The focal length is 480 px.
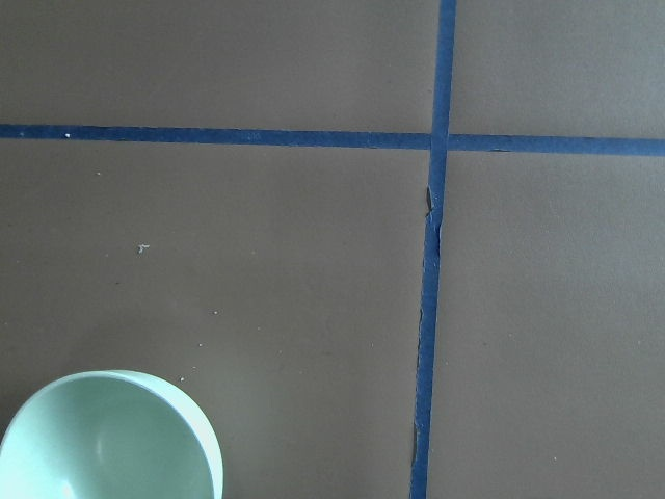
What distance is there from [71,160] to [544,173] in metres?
0.311

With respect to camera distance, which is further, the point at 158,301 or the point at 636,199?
the point at 158,301

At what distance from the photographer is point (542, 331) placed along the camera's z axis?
294mm

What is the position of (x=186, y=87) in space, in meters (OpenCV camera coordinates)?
(-0.098, -0.106, 0.318)

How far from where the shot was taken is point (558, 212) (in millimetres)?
292

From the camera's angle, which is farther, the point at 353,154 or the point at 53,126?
the point at 53,126

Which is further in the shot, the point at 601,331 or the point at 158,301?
the point at 158,301

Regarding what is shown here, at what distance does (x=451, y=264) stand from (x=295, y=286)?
3.94 inches

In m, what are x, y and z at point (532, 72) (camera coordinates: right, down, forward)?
(0.121, -0.107, 0.292)

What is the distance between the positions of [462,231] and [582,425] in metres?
0.138

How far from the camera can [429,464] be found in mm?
303

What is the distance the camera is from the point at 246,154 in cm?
31.4

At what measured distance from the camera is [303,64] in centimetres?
30.9

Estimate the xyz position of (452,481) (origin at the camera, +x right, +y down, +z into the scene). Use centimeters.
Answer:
(7.4, 14.7, 30.1)

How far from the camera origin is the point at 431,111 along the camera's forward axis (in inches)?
11.80

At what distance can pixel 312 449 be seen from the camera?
0.312 meters

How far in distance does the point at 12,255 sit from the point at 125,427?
5.68 inches

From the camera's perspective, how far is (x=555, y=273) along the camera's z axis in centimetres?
29.2

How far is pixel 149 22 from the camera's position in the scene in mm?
321

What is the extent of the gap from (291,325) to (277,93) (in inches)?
5.96

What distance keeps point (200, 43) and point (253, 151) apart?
0.264 ft
